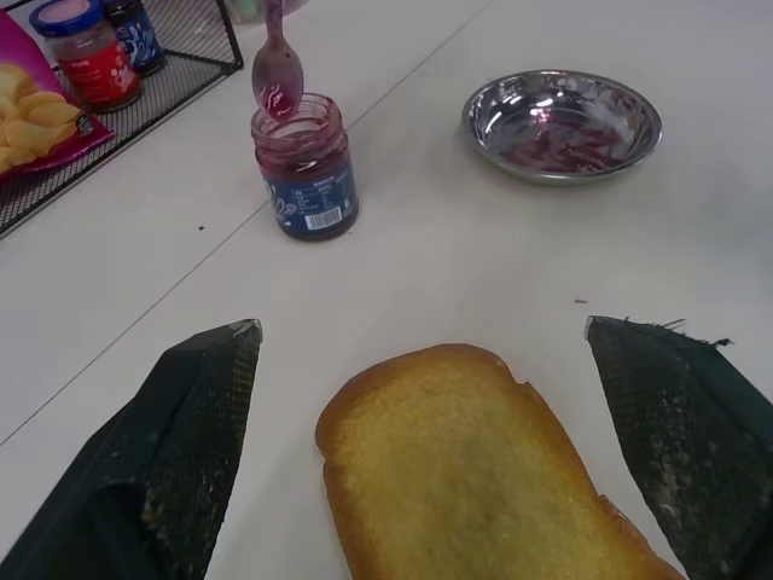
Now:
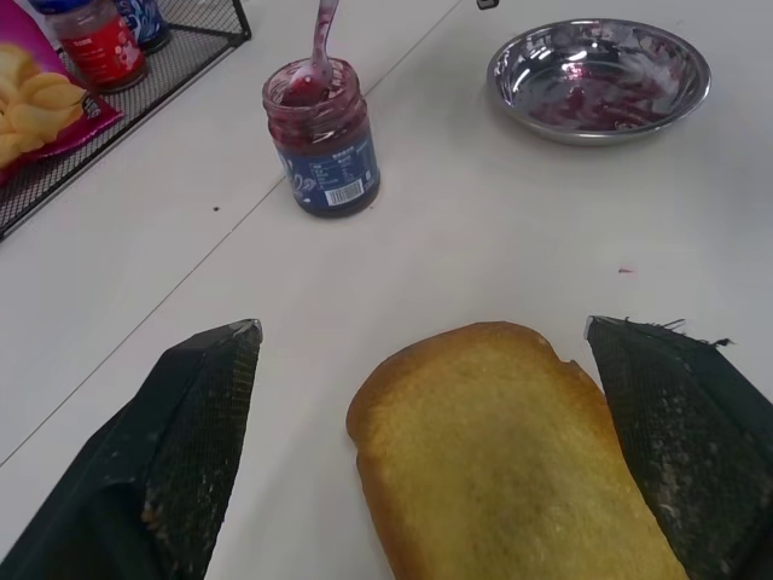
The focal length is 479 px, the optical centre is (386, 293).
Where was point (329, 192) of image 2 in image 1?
[308, 217]
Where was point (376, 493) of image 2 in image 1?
[339, 500]
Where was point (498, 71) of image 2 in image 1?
[472, 114]
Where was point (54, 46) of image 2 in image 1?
[51, 64]
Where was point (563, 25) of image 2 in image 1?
[533, 75]
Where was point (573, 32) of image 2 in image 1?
[541, 80]
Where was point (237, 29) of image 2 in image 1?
[230, 59]
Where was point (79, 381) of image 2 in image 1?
[56, 388]
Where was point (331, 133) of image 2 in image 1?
[313, 163]
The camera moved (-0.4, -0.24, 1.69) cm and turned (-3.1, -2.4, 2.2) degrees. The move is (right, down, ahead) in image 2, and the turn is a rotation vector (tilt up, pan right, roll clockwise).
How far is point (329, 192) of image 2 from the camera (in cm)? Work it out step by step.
In image 1: (308, 217)
Lens distortion: small
Without the rotation = (308, 217) rotated by (3.1, 2.4, -2.2) degrees = (324, 193)
Shift in x = 324 - 329 = -5 px, too small to triangulate
Depth ≈ 27.8 cm
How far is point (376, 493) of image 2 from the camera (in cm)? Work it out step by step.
In image 1: (339, 500)
Lens distortion: small
Without the rotation = (339, 500) rotated by (3.1, 2.4, -2.2) degrees = (367, 471)
Shift in y = 471 - 493 = -22 px
Pixels from centre = 471 - 293 = 178 px
Depth = (focal length × move down - pixels from centre × move ahead) / shift = (479 × (-0.24) - 178 × 1.69) / (-22) = (-114.96 - 300.82) / (-22) = -415.78 / (-22) = 18.9 cm
